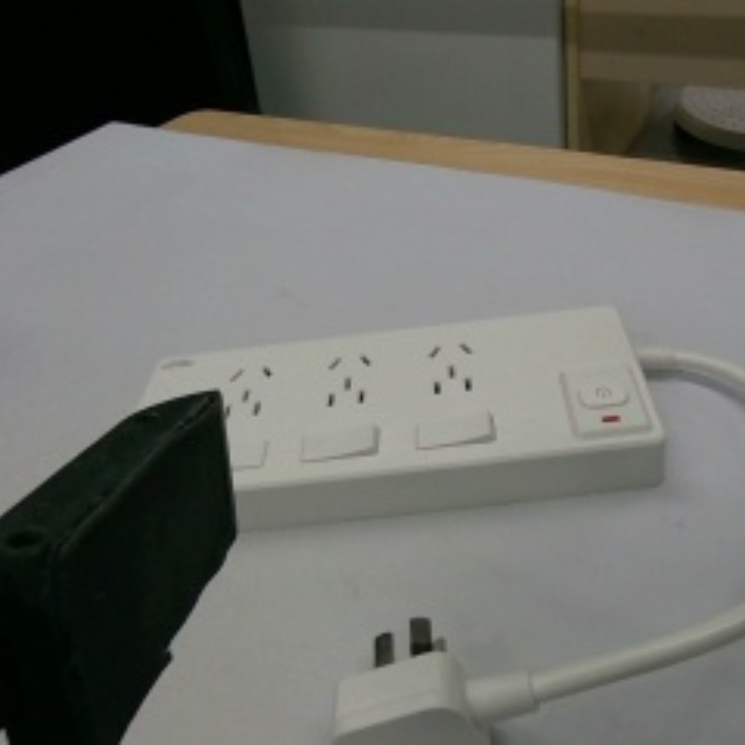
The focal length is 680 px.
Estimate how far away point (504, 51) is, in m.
1.478
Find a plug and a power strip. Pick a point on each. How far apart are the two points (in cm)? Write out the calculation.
Plug: pixel (405, 706), depth ≈ 16.8 cm
Power strip: pixel (482, 411), depth ≈ 26.0 cm
Difference across the image ≈ 7.2 cm
Depth difference = 26.0 - 16.8 = 9.2 cm
Distance = sqrt(difference across the image^2 + depth difference^2) = sqrt(7.2^2 + 9.2^2) = 11.7 cm
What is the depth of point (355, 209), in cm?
45.8
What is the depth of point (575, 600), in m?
0.224
